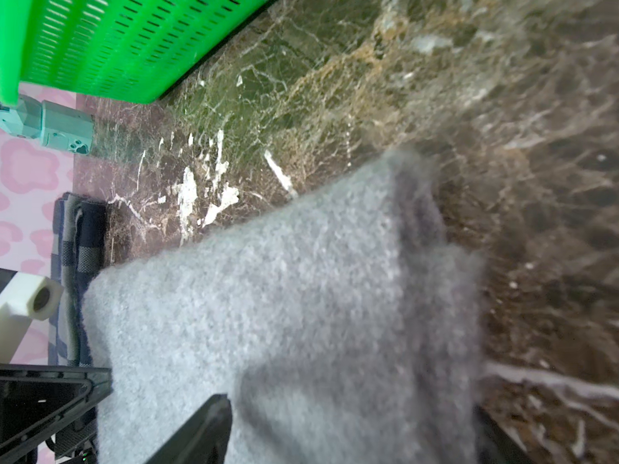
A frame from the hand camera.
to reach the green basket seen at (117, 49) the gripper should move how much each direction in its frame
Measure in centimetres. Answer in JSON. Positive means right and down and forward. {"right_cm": -14.1, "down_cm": -11.6, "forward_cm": 15.0}
